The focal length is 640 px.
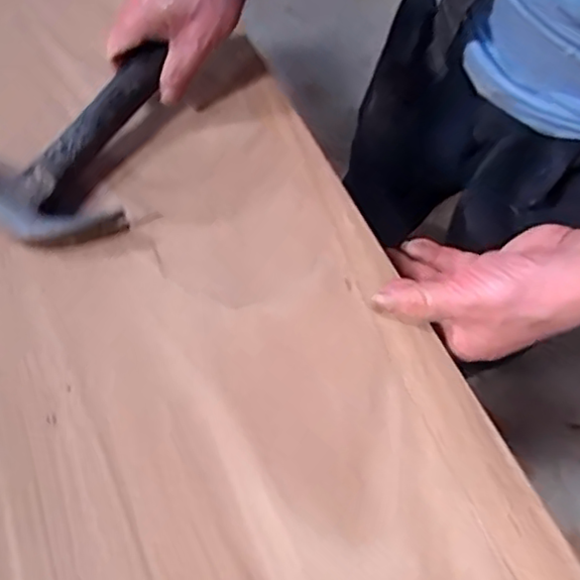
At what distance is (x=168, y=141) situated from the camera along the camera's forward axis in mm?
484

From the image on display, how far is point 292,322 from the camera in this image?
43.0 centimetres

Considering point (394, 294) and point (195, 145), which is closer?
point (394, 294)

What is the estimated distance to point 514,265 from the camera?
1.299 ft

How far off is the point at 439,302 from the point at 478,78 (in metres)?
0.194

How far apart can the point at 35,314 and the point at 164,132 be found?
0.176 m

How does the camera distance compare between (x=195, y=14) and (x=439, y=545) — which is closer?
(x=439, y=545)

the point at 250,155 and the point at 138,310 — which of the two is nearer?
the point at 138,310

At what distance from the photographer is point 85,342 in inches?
16.03

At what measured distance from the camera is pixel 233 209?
466 millimetres

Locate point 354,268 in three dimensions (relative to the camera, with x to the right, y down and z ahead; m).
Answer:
(0.042, -0.015, 0.444)

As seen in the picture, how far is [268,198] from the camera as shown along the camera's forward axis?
1.545ft

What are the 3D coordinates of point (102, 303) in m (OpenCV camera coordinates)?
(-0.126, 0.009, 0.420)

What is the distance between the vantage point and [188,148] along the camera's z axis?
1.585ft

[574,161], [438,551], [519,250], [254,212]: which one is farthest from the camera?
[574,161]

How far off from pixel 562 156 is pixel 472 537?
0.985ft

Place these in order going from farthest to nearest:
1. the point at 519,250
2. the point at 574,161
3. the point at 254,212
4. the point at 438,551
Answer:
the point at 574,161
the point at 254,212
the point at 519,250
the point at 438,551

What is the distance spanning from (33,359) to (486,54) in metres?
0.372

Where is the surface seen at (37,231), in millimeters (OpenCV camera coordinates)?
(-172, -40, 416)

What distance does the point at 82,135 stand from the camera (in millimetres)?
438

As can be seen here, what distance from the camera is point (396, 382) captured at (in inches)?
16.21

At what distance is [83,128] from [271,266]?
16.8 centimetres

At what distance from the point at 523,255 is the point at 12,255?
1.067 feet
